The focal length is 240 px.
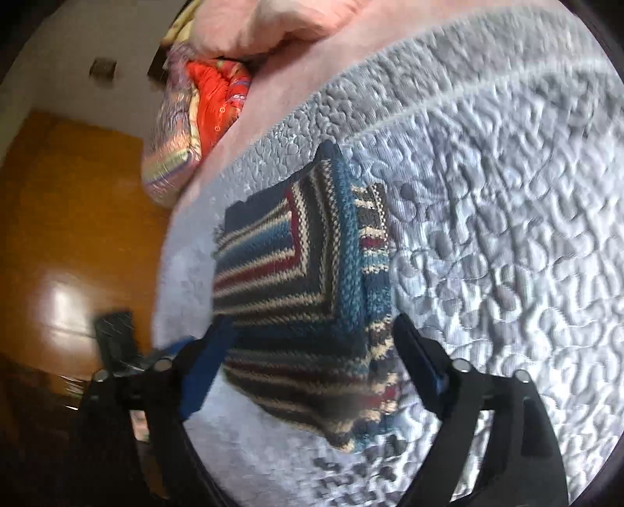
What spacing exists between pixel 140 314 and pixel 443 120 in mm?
2187

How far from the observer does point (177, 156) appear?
0.598 m

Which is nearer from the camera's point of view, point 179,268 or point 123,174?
point 179,268

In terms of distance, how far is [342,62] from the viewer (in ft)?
1.043

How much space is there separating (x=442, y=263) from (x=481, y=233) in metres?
0.040

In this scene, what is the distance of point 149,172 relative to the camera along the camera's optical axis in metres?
0.716

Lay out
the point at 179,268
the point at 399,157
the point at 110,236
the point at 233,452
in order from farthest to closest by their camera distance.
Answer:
the point at 110,236 > the point at 179,268 > the point at 233,452 > the point at 399,157

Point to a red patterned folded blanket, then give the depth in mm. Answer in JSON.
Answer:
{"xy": [194, 124], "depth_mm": 619}

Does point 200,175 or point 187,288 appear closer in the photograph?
point 187,288

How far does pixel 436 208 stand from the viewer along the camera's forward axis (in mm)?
177

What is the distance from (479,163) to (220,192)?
526 mm

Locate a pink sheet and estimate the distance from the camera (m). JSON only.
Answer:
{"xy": [296, 81], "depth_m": 0.422}

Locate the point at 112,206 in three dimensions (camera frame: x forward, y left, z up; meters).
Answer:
(1.536, 1.773, 0.440)

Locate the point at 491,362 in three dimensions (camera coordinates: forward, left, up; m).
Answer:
(0.120, -0.124, -0.074)

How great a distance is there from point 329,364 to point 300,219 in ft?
0.401

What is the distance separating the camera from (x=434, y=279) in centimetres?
16.7

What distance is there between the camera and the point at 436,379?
6.7cm

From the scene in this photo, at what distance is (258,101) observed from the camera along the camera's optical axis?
549 mm

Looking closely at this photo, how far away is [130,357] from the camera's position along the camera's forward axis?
0.257 metres

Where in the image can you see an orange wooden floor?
(70, 218)
